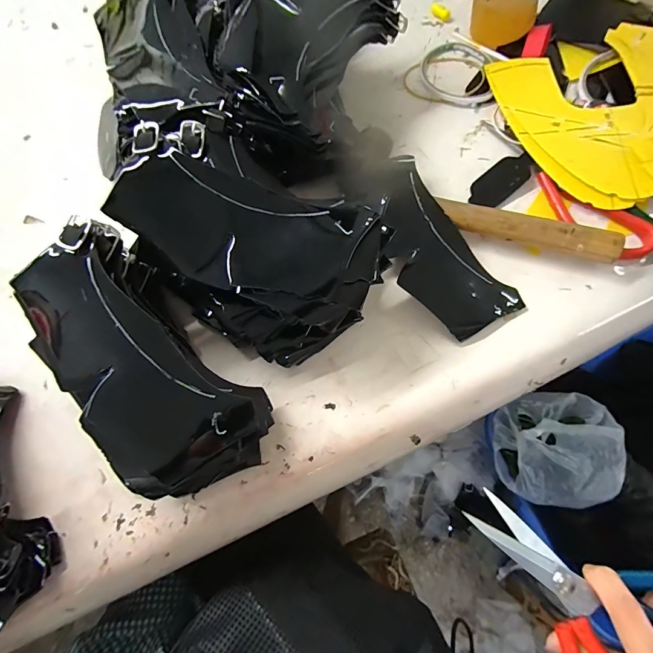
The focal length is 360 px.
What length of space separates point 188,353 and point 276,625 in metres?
0.23

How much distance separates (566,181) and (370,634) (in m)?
0.43

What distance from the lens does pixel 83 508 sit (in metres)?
0.28

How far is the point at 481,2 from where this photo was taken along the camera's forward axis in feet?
1.23

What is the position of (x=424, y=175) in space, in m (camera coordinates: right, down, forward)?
(0.098, -0.152, 0.367)

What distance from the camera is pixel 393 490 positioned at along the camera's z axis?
2.883ft

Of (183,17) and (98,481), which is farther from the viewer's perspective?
(183,17)

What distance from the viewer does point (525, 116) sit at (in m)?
0.35

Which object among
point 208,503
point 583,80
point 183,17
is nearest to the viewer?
point 208,503

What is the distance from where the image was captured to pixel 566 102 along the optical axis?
0.35m

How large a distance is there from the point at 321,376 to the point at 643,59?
45.7cm

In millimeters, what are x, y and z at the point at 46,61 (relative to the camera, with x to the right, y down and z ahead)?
(-347, -328, 451)

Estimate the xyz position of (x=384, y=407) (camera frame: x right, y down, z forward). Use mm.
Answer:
(47, 66, 295)

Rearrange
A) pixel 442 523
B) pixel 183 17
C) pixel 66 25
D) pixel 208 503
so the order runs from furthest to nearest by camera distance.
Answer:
pixel 442 523, pixel 66 25, pixel 183 17, pixel 208 503

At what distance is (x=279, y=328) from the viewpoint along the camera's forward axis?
0.923 feet

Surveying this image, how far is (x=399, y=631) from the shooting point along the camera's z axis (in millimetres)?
303

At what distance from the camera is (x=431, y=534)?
33.07 inches

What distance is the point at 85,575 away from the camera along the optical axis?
272 millimetres

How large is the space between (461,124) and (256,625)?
1.634ft

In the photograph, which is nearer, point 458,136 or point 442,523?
point 458,136

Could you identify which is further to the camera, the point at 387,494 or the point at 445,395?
the point at 387,494

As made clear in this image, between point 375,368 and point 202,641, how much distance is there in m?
0.25

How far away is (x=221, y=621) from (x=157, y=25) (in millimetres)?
512
